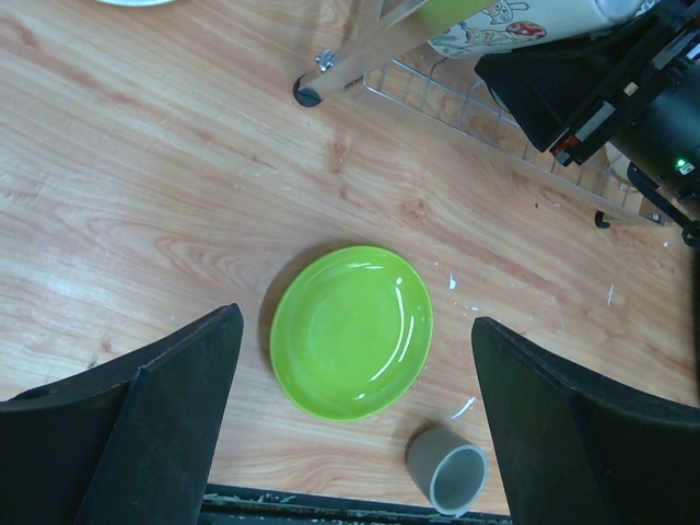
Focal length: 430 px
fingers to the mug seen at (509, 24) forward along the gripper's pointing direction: 189 mm
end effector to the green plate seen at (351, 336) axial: 109 mm
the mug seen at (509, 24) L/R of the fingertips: right
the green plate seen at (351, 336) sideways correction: 6 mm to the left
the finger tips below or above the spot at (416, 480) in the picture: above
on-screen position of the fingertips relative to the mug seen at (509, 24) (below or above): below
